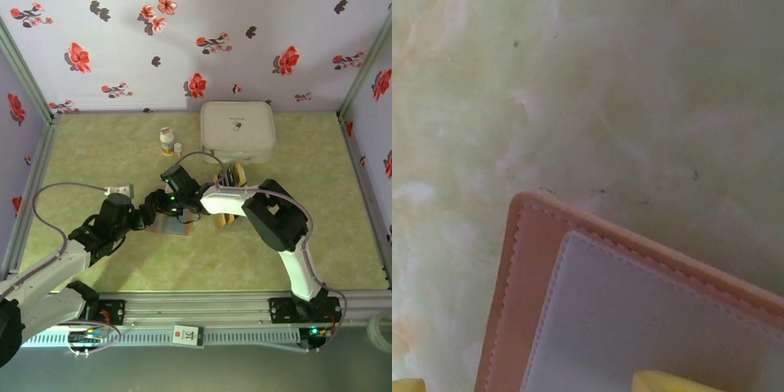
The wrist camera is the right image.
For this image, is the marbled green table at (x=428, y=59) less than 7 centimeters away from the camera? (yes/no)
no
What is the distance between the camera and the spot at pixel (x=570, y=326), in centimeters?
11.9
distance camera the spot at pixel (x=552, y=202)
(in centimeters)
12.4
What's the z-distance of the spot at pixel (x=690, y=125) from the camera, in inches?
4.0
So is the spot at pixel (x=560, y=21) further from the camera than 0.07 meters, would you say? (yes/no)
yes
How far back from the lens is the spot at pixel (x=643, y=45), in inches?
4.2
